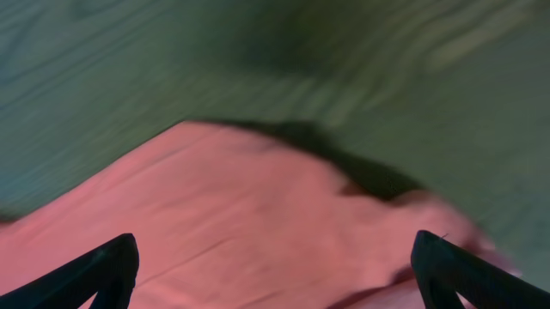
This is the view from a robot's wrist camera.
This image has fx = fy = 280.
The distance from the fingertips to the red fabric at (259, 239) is 0.18 meters.
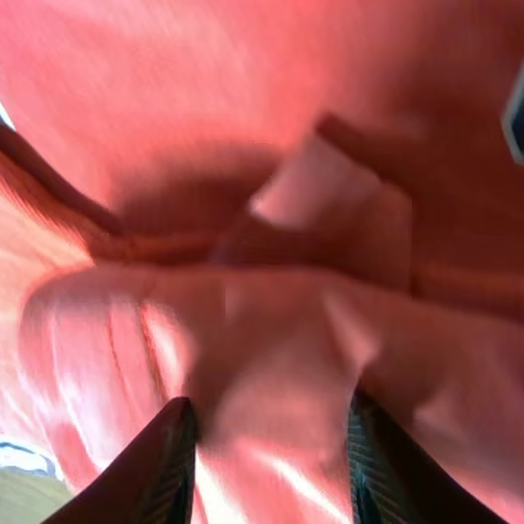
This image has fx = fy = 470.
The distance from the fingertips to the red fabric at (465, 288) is 0.05 meters.
